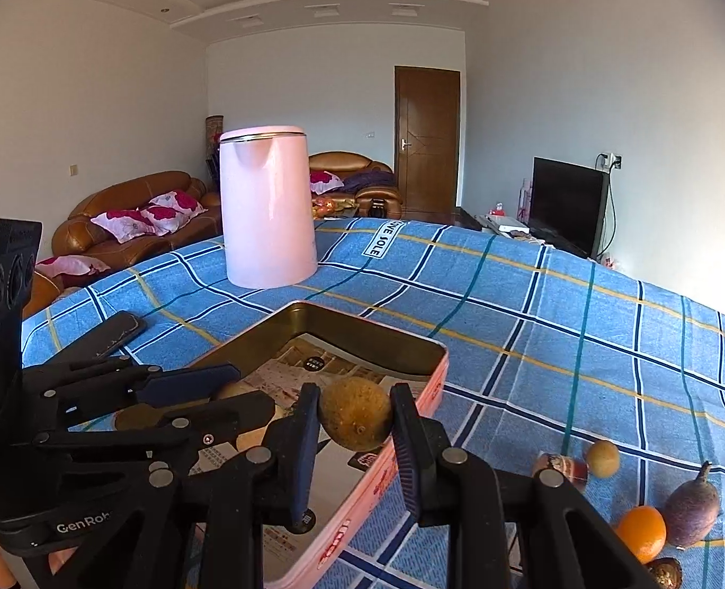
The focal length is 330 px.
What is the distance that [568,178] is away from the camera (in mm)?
1435

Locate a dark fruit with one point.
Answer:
(664,574)

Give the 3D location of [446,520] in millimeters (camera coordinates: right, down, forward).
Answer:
(21, 55, 64)

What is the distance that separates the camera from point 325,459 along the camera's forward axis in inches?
7.49

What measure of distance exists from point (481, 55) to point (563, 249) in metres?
2.86

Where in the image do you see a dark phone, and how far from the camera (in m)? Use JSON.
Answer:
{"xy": [108, 336], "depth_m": 0.293}

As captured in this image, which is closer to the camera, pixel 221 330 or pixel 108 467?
pixel 108 467

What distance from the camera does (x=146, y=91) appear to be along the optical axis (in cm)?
243.5

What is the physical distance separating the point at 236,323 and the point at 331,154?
377.5 centimetres

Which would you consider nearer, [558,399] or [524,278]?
[558,399]

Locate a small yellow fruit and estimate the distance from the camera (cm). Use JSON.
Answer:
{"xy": [603, 458], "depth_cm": 15.5}

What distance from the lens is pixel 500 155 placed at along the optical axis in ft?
9.23

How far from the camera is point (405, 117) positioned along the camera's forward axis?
382.6cm

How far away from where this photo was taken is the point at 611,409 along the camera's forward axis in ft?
0.70

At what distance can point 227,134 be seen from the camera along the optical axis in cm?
35.7

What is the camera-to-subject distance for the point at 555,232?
1.64 metres

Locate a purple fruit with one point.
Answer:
(691, 508)

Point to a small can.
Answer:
(561, 469)

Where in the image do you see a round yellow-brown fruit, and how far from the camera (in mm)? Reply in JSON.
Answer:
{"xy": [357, 421], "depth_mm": 99}

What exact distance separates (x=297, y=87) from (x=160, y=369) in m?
4.48

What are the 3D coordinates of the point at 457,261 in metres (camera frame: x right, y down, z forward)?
(0.130, -0.046, 0.429)

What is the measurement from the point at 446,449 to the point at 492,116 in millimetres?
3633

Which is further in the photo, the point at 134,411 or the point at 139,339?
the point at 139,339
